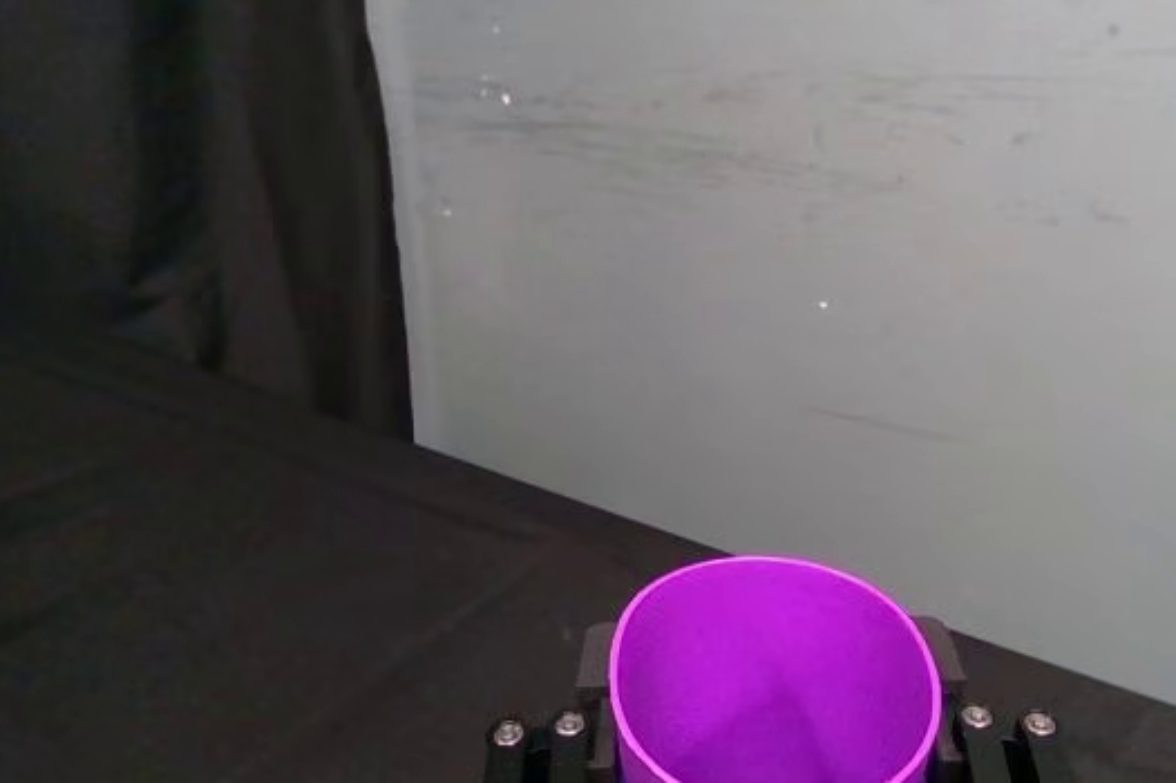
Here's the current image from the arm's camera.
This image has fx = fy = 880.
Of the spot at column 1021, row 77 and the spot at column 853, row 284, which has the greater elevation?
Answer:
The spot at column 1021, row 77
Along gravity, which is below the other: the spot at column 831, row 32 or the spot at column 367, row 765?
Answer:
The spot at column 367, row 765
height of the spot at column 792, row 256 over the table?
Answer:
~7.9 cm
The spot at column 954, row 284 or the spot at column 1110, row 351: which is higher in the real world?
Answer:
The spot at column 954, row 284
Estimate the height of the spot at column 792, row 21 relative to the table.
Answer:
~24.9 cm
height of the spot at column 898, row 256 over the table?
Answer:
~9.1 cm
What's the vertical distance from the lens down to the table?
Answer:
~23.4 cm
